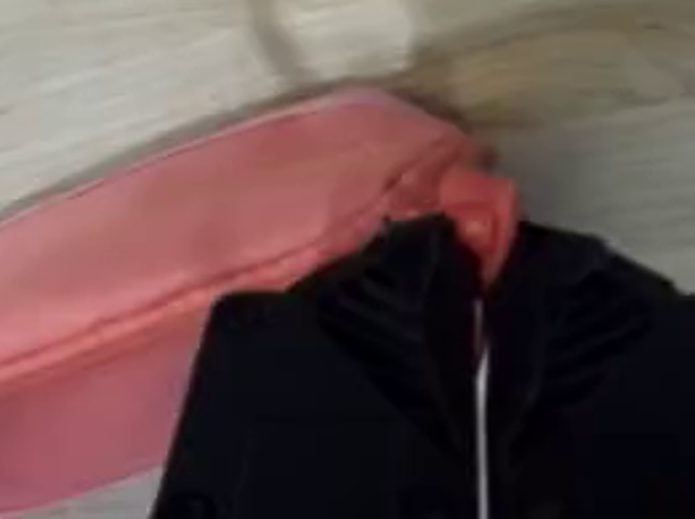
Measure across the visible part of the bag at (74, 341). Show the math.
Physical size ≈ 8.2 cm
Opposite edges: (11, 216), (140, 473)
Size in the image = √((140 - 11)² + (473 - 216)²) = 288 px
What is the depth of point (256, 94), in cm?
28.5
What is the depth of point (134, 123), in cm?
28.9
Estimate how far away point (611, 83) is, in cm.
27.9
